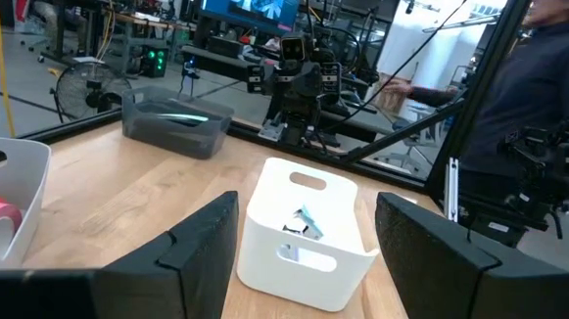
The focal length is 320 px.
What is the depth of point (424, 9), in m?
4.400
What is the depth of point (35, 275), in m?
0.036
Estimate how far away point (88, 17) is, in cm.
380.4
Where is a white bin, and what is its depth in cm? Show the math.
Position in the image: (317, 281)
Endpoints: (246, 217), (375, 256)
Apparent span = √((375 - 246)² + (256 - 217)²) = 135 px
Actual span ≈ 12.9 cm
Distance from the camera = focal length × actual span / apparent span = 320 × 12.9 / 135 = 30.6 cm
